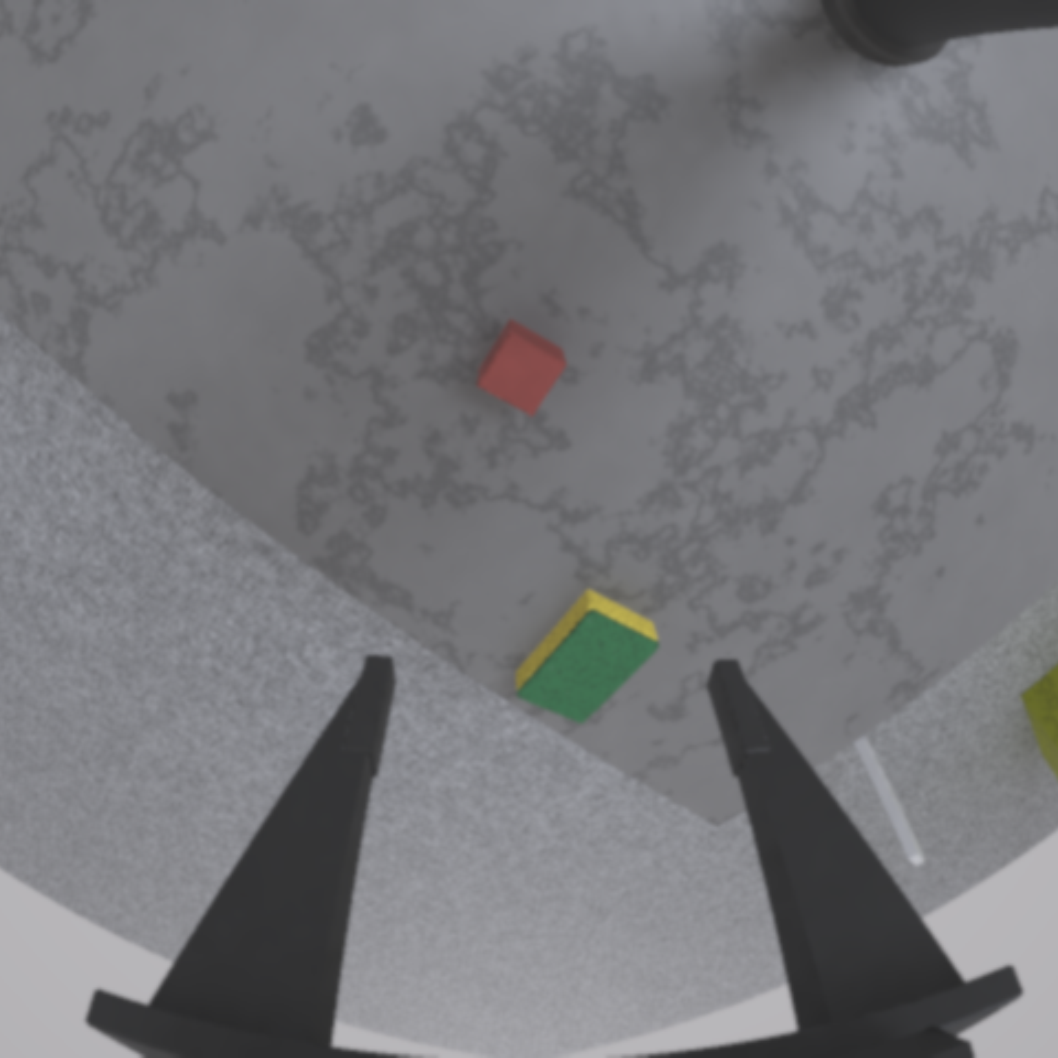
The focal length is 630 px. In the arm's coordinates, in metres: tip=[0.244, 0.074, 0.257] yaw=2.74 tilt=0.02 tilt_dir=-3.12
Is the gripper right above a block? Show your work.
Block: at (521, 366)
Spot straight below the gripper: (524, 357)
Gap right in the image ≈ -0.001 m
Gap up in the image ≈ -0.005 m
Image right, in the arm's axes = (cos(yaw), sin(yaw)) = (cos(2.74), sin(2.74)) = (-0.920, 0.391)
Image up, in the arm's axes = (-sin(yaw), cos(yaw)) = (-0.391, -0.920)
Move = gap right * image right + gap up * image up = -0.001 * (-0.920, 0.391) + (-0.005) * (-0.391, -0.920) = (0.003, 0.004) m
Target = tip + move = (0.244, 0.074) + (0.003, 0.004) = (0.247, 0.078) m
Distance to move = sqrt(0.003^2 + 0.004^2) = 0.005 m
Lined up (within 0.02 m)? 0.005 < 0.02, so yes
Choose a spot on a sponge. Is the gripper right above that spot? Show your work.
Sponge: at (587, 657)
Spot straight below the gripper: (524, 357)
Gap right in the image ≈ 0.054 m
Gap up in the image ≈ -0.225 m
Image right, in the arm's axes = (cos(yaw), sin(yaw)) = (cos(2.74), sin(2.74)) = (-0.920, 0.391)
Image up, in the arm's axes = (-sin(yaw), cos(yaw)) = (-0.391, -0.920)
Move = gap right * image right + gap up * image up = 0.054 * (-0.920, 0.391) + (-0.225) * (-0.391, -0.920) = (0.038, 0.228) m
Target = tip + move = (0.244, 0.074) + (0.038, 0.228) = (0.282, 0.302) m
Distance to move = sqrt(0.038^2 + 0.228^2) = 0.231 m
Lined up (within 0.02 m)? 0.231 >= 0.02, so no
